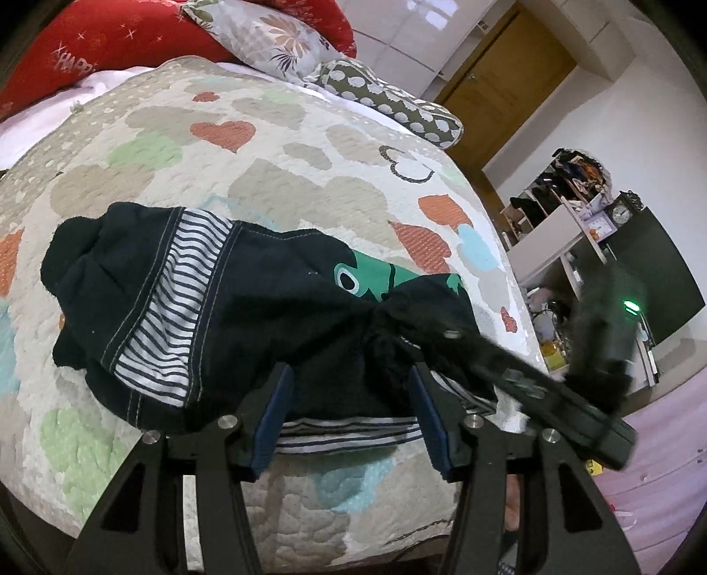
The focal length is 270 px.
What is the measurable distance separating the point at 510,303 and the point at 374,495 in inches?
13.55

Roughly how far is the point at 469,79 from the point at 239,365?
299.4cm

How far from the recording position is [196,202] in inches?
8.15

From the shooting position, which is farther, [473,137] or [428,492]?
[473,137]

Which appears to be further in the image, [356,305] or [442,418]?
[356,305]

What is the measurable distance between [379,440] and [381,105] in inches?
28.15

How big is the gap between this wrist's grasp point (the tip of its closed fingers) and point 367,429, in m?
0.056

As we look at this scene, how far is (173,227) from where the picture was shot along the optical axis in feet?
0.476

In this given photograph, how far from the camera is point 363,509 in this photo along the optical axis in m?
0.144

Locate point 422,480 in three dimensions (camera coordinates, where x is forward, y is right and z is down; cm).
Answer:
(16.9, 5.5, 14.0)

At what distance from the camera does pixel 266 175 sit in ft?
0.873

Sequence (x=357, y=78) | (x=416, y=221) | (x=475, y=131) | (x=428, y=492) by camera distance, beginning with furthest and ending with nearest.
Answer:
1. (x=475, y=131)
2. (x=357, y=78)
3. (x=416, y=221)
4. (x=428, y=492)

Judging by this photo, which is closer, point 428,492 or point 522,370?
point 522,370

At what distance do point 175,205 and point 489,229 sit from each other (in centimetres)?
49.8

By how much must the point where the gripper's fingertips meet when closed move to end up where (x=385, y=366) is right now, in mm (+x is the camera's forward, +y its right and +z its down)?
(43, 23, 10)

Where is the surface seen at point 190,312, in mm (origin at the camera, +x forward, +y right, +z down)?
(141, -95, 9)

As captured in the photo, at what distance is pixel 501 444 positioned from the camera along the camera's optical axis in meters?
0.062

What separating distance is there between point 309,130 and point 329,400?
0.392 m

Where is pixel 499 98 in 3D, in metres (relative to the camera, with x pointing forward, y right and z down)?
(1.920, 1.539, -2.050)

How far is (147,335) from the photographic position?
10.8cm

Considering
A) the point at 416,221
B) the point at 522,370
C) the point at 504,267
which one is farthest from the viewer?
the point at 504,267

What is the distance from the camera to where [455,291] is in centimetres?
23.3

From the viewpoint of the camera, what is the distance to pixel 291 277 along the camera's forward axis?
18.6 centimetres

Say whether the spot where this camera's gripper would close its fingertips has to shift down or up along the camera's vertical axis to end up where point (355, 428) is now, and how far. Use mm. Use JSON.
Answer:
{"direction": "down", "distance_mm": 46}

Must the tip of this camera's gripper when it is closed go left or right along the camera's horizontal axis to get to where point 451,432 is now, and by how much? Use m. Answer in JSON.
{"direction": "right", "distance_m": 0.032}

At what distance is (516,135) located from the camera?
2.236 meters

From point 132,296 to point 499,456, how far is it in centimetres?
16.6
